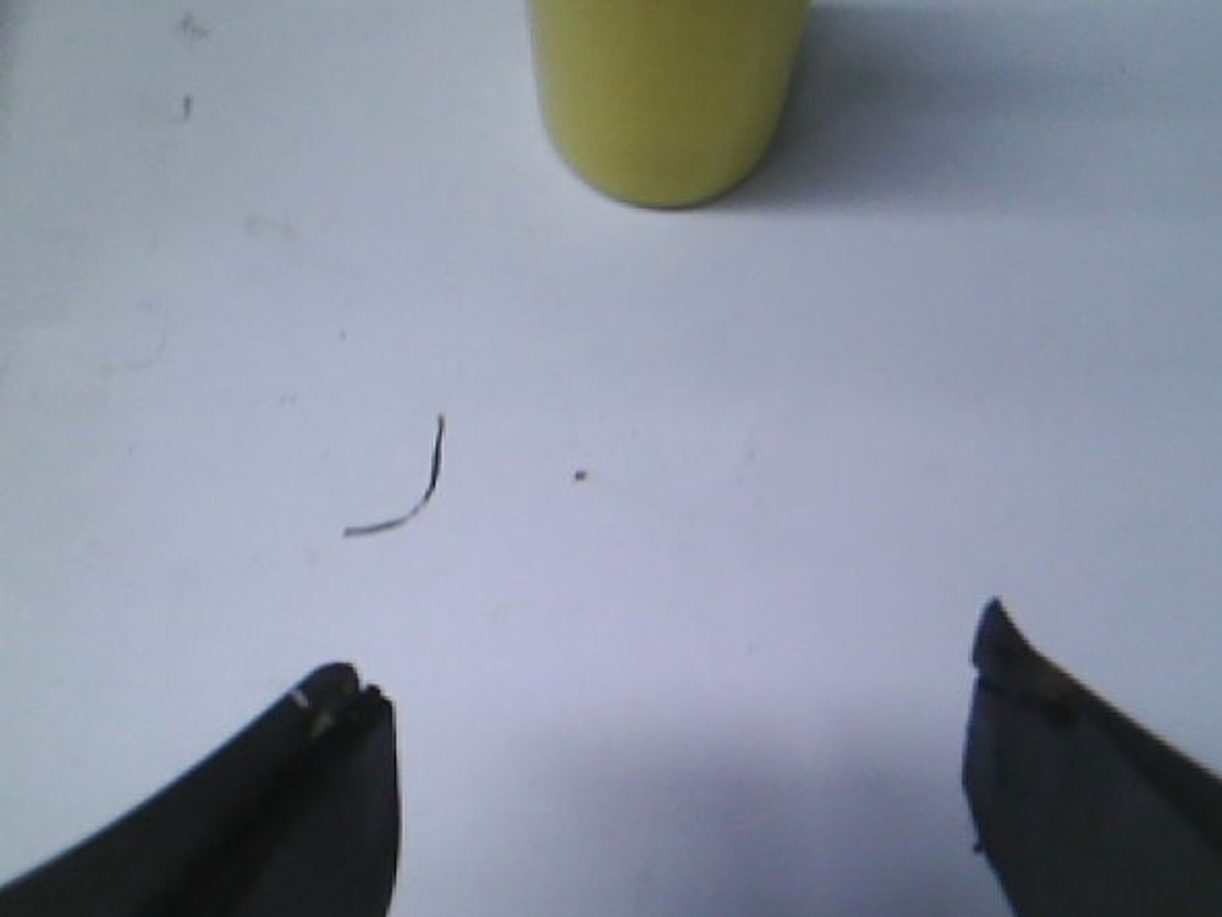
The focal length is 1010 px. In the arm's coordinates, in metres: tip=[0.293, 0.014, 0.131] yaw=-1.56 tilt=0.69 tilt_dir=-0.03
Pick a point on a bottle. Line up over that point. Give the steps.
Bottle: pixel (663, 83)
Spot straight below the gripper: (662, 765)
Offset right in the image ≈ 0.002 m
Offset up in the image ≈ 0.134 m
Image right, in the arm's axes = (cos(yaw), sin(yaw)) = (cos(-1.56), sin(-1.56)) = (0.011, -1.000)
Image up, in the arm's axes = (-sin(yaw), cos(yaw)) = (1.000, 0.011)
Move = offset right * image right + offset up * image up = 0.002 * (0.011, -1.000) + 0.134 * (1.000, 0.011) = (0.134, -0.001) m
Target = tip + move = (0.293, 0.014) + (0.134, -0.001) = (0.427, 0.013) m
Length of the move = sqrt(0.134^2 + (-0.001)^2) = 0.134 m
Lined up to begin with (within 0.02 m)? 0.134 >= 0.02, so no
